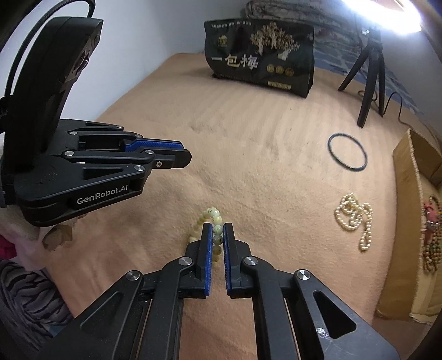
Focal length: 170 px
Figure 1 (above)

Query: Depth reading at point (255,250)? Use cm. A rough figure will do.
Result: 15 cm.
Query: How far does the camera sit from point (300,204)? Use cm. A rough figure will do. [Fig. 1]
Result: 17 cm.
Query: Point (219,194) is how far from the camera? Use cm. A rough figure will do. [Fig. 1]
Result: 19 cm.
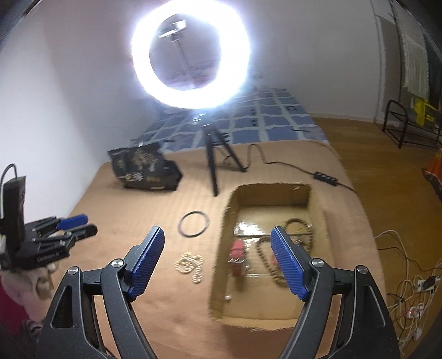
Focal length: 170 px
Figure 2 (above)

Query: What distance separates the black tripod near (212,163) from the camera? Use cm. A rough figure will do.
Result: 42 cm.
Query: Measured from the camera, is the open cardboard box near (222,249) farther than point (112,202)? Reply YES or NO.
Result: NO.
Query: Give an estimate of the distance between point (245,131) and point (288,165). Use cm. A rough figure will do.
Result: 31 cm.
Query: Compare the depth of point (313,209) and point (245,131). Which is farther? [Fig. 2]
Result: Point (245,131).
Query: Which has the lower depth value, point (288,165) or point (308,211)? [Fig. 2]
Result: Point (308,211).
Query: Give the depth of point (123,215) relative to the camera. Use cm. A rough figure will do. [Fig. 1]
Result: 20 cm.
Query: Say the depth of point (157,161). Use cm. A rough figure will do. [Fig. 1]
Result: 13 cm.
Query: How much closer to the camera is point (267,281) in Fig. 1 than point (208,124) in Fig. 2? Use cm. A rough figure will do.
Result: 32 cm.
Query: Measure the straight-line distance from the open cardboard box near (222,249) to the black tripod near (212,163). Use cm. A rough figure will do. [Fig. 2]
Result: 22 cm.
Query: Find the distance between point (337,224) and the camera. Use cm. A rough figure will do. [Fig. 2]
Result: 29 cm.
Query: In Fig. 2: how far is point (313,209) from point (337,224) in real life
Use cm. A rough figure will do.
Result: 8 cm.
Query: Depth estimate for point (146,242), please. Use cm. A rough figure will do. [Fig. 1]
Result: 18 cm.
